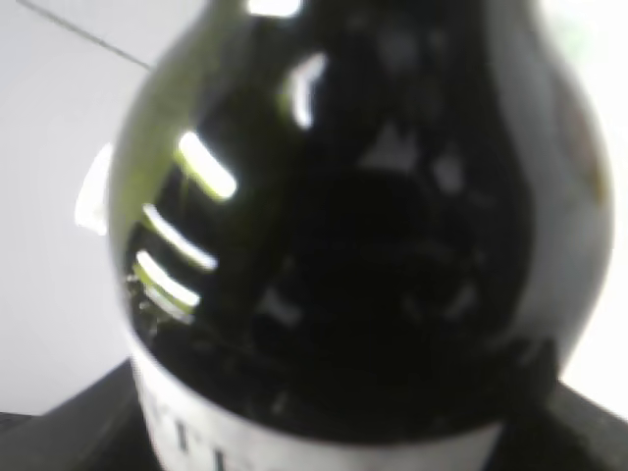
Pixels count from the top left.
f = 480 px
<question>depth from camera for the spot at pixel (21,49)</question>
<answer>Along the camera's viewing axis, the spot at pixel (21,49) is 0.345m out.</answer>
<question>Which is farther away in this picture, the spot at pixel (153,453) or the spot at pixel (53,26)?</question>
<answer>Between the spot at pixel (153,453) and the spot at pixel (53,26), the more distant from the lens is the spot at pixel (53,26).</answer>
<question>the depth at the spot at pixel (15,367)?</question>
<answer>From the lens, the spot at pixel (15,367) is about 0.473m away.</answer>
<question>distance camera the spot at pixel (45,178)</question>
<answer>The range from the camera to the spot at pixel (45,178) is 0.391m.</answer>
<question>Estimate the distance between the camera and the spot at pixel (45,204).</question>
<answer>The camera is separated from the spot at pixel (45,204) by 0.402m.</answer>
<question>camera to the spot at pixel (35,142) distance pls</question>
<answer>The depth of the spot at pixel (35,142) is 0.378m.</answer>
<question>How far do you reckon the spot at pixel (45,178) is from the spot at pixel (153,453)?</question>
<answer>The vector from the spot at pixel (45,178) to the spot at pixel (153,453) has a length of 0.367m.</answer>
